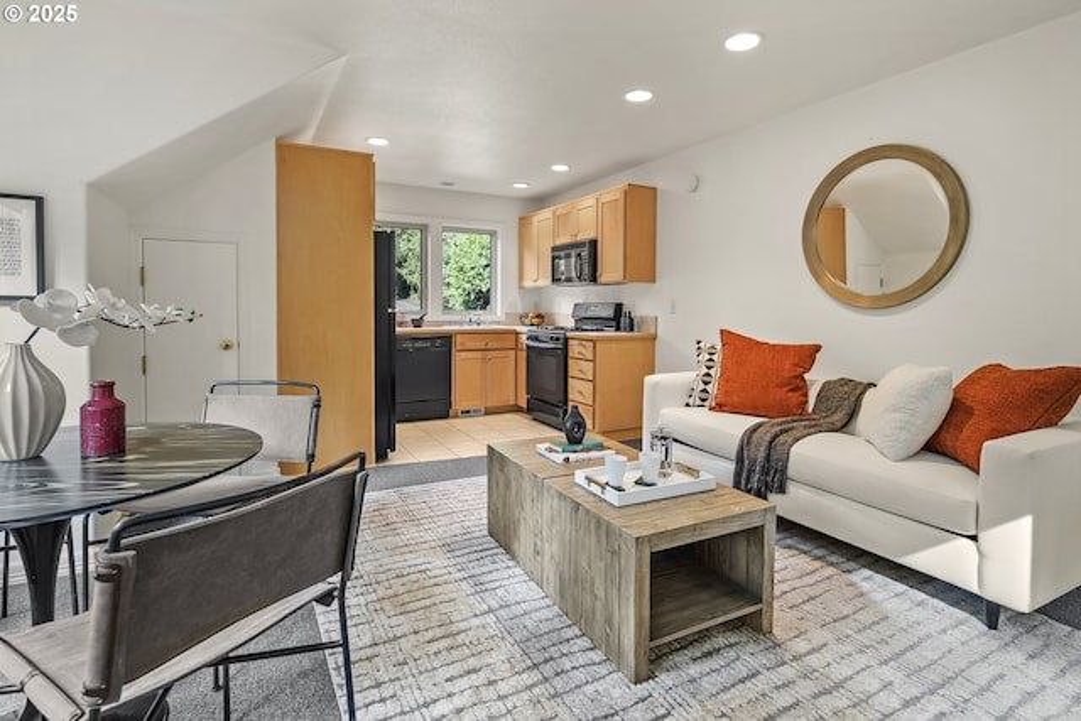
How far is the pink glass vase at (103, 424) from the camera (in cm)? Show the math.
Edges: (102, 380), (102, 457)
True span: about 21.1 cm
Span in the image = 457 - 380 = 77 px
Focal length: about 570 px
Distance from the camera = focal length * true span / span in the image = 570 * 21.1 / 77 = 156.2 cm
